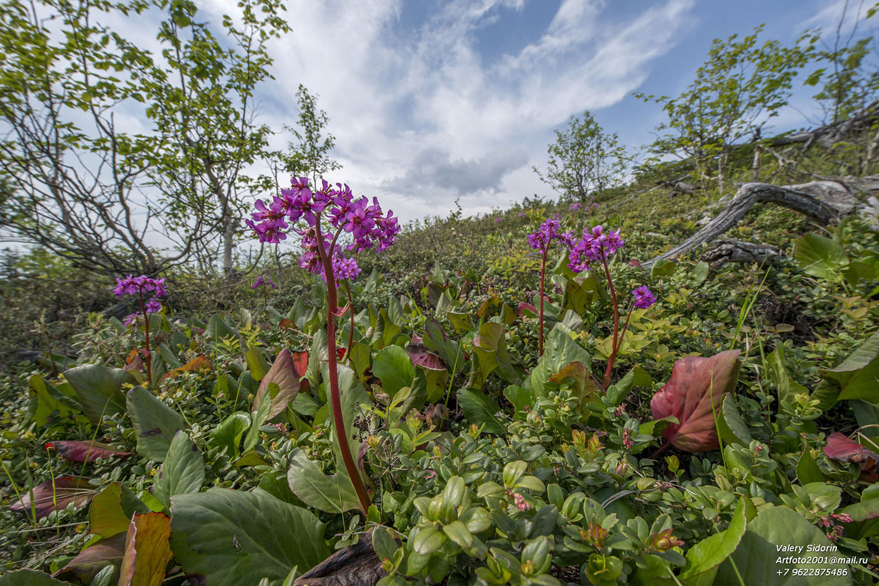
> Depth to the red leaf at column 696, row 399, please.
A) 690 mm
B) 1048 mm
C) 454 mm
C)
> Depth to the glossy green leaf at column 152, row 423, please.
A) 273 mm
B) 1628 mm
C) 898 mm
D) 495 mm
D)
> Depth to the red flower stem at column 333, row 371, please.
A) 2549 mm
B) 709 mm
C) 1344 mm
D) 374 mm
D)
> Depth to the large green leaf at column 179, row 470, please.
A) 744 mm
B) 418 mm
B)
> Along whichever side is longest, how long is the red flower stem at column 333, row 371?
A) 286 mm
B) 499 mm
A)
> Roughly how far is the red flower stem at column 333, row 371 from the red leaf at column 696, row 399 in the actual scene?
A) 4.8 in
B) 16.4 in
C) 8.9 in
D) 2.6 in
B)
